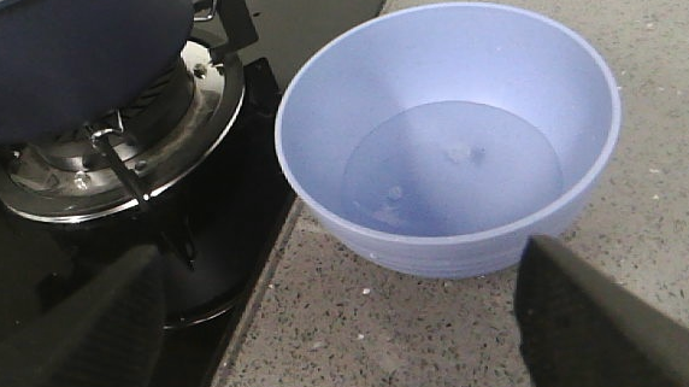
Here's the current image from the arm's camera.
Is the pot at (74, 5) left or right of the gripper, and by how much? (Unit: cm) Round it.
Left by 12 cm.
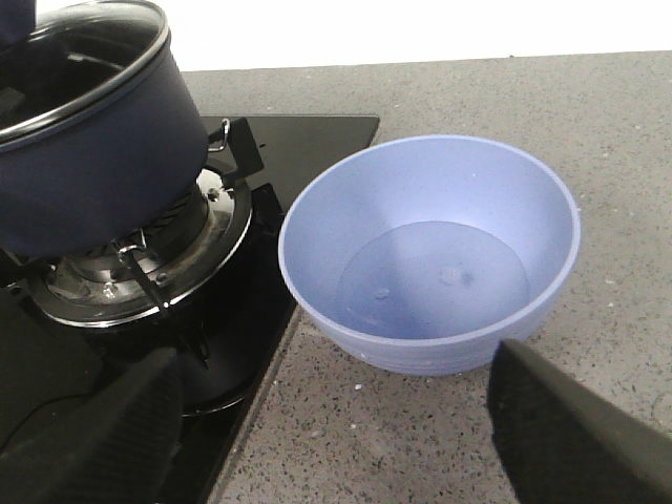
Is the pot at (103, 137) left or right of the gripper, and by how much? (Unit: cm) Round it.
Left by 12 cm.
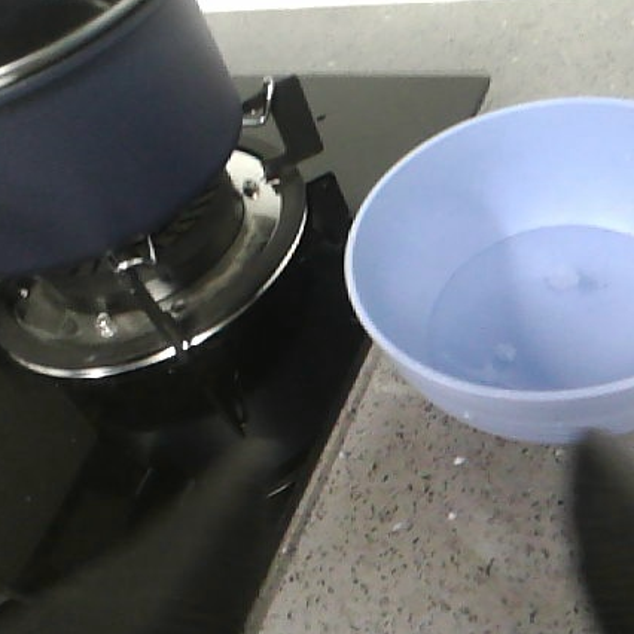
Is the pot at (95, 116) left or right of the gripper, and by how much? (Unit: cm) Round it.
Left by 12 cm.
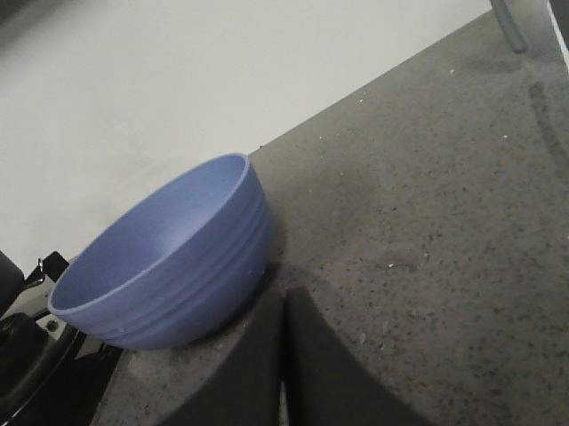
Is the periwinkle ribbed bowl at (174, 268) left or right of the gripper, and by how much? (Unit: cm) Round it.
Left by 5 cm.
